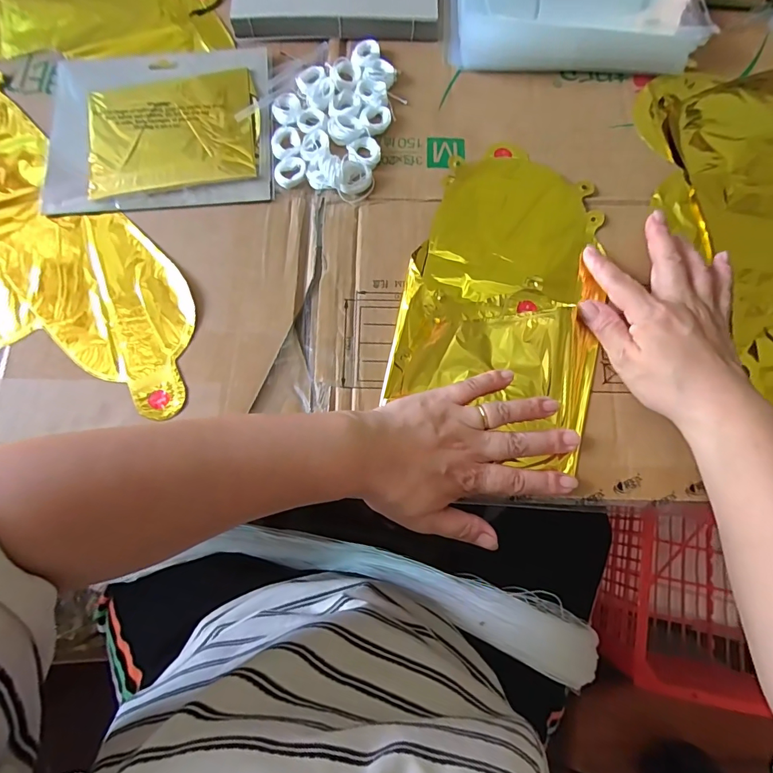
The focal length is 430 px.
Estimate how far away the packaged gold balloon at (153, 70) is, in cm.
39.2
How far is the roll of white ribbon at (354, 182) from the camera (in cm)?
36.6
